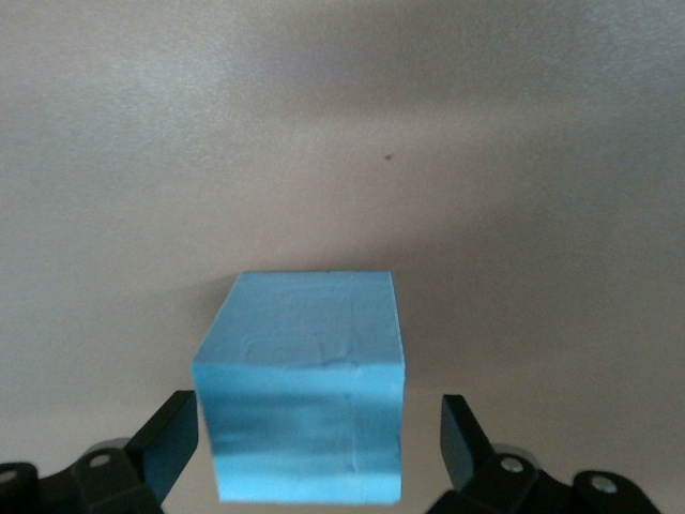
Any idea how far the spot at (236, 335) is from the blue block at (305, 391)?
1: 0.029 meters
2: 0.015 meters
=> 1
Any idea how far the spot at (95, 70) is from the spot at (664, 194)?
1: 0.207 meters
2: 0.078 meters
3: 0.048 meters
4: 0.127 meters
=> 1
Any idea how far the spot at (470, 421) is from the spot at (660, 232)?
1: 0.069 meters
2: 0.107 meters
3: 0.044 meters
4: 0.165 meters
=> 2
Any idea how far the spot at (528, 314) is from the spot at (62, 257)?
1: 0.406 meters
2: 0.093 meters
3: 0.195 meters
=> 3
Tell me the distance from the viewpoint to the spot at (95, 70).
1: 0.140 meters
2: 0.093 meters
=> 1
The spot at (528, 314) is how far from the camera?
1: 0.175 meters
2: 0.378 meters
=> 1
depth of the spot at (664, 194)
1: 0.152 meters
2: 0.241 meters
3: 0.096 meters
=> 1
Looking at this photo, is the spot at (660, 232) farther from the camera than the blue block at (305, 391)?
1: No
2: Yes
=> 2
